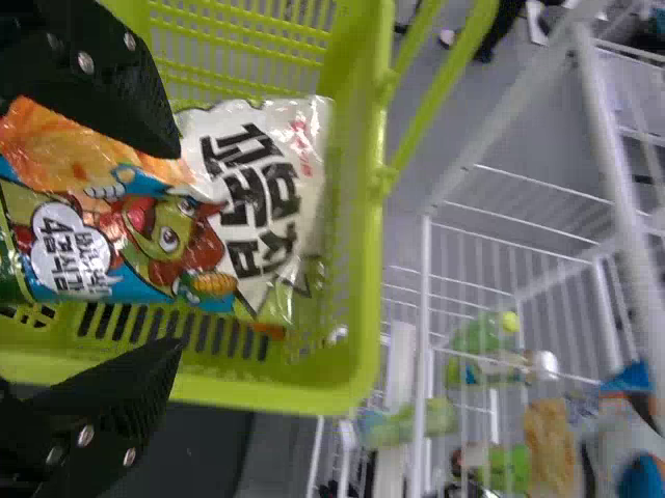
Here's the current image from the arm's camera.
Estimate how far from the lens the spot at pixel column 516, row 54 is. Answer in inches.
About 77.3 inches.
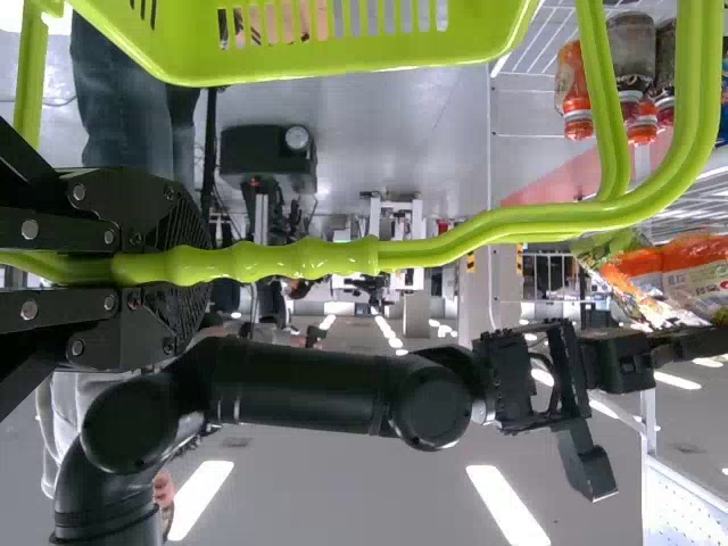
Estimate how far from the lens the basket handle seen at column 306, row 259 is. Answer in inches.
About 6.5 inches.
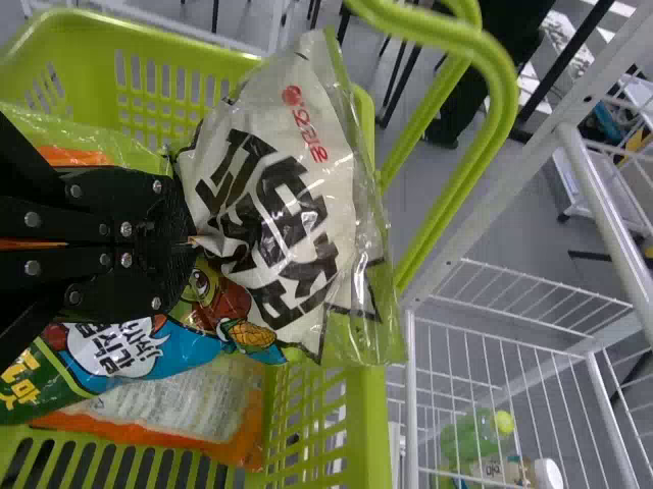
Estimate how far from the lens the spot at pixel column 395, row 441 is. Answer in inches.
About 25.8 inches.
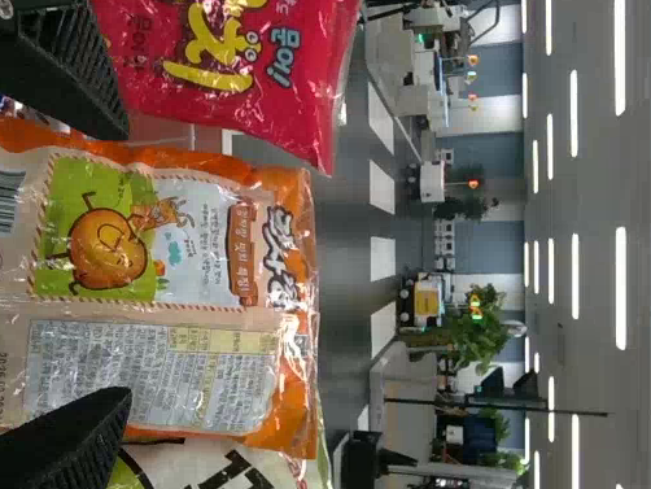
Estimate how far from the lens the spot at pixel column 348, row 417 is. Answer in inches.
About 185.7 inches.
